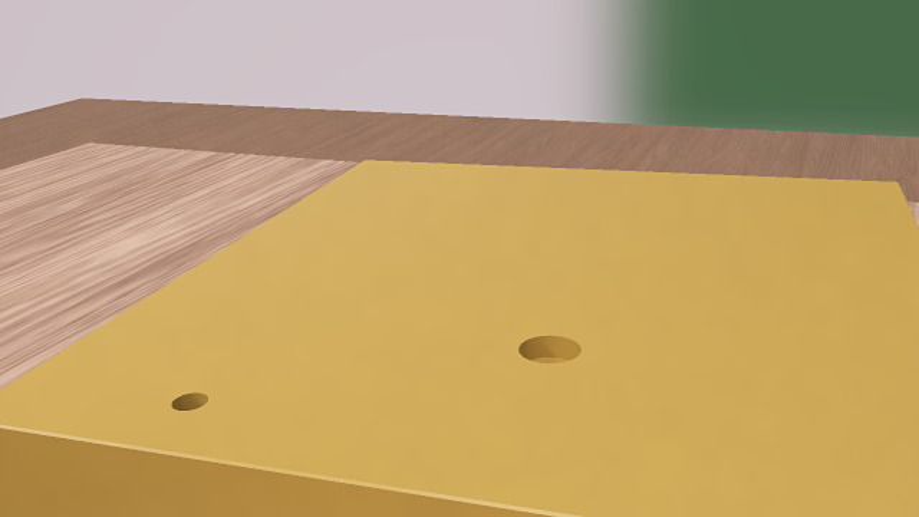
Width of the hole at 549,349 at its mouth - 14mm
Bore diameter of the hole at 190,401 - 8mm
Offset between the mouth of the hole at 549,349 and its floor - 6mm
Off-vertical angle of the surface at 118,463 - 0 degrees
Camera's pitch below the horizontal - 21 degrees
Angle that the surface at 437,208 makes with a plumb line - 90 degrees
